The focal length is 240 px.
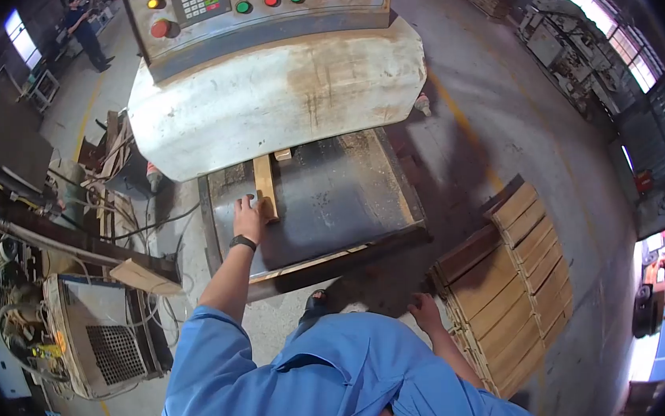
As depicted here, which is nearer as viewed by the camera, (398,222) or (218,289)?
(218,289)

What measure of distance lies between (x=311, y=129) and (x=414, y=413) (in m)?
0.64

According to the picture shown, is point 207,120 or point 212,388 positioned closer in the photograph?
point 212,388

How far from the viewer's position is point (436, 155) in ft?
6.05

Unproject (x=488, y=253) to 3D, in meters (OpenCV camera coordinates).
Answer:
(0.958, 0.275, 1.254)

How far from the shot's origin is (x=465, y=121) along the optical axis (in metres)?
1.95

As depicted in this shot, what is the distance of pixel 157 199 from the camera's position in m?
1.58

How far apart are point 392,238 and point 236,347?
57.4cm

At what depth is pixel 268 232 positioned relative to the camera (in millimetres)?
725

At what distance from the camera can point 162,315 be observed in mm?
1361

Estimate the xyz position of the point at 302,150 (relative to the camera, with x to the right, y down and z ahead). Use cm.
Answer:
(-10.1, -19.3, 80.3)

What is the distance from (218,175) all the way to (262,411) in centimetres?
74.2

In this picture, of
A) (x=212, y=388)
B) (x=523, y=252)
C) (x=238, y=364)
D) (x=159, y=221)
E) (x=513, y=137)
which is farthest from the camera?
(x=513, y=137)

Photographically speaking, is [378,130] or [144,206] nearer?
[378,130]

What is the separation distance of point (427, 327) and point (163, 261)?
1.61 metres

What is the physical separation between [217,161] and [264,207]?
190 mm

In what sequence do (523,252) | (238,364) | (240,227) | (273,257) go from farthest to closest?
(523,252)
(273,257)
(240,227)
(238,364)

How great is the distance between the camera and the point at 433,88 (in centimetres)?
193.2

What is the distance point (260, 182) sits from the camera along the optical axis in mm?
700

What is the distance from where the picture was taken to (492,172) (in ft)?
6.08

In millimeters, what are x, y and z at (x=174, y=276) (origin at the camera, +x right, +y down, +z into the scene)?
(-1117, 480, 1416)

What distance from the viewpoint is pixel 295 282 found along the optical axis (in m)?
0.68

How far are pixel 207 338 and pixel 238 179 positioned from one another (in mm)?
571
